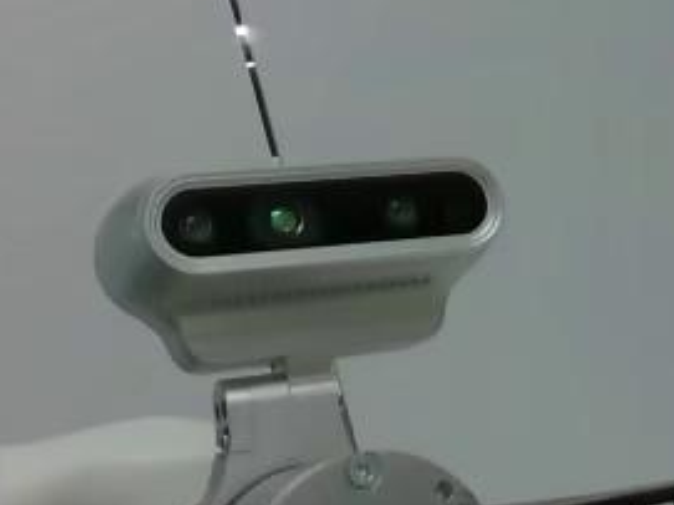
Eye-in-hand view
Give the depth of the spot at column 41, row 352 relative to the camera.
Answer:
Approximately 31.0in.
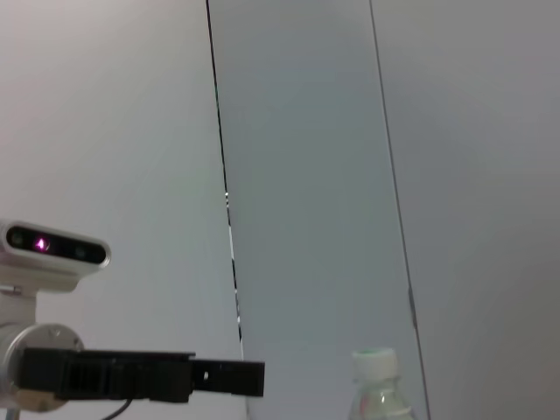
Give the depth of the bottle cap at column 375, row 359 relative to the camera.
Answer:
Approximately 14.4in.
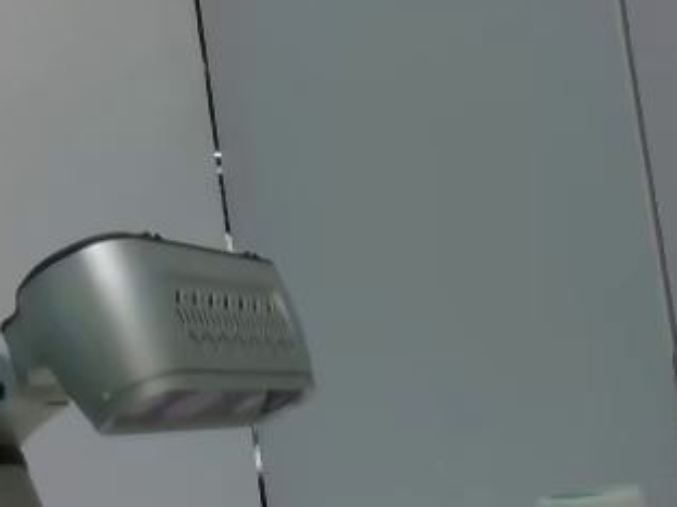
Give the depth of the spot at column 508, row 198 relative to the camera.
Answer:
Approximately 28.9in.
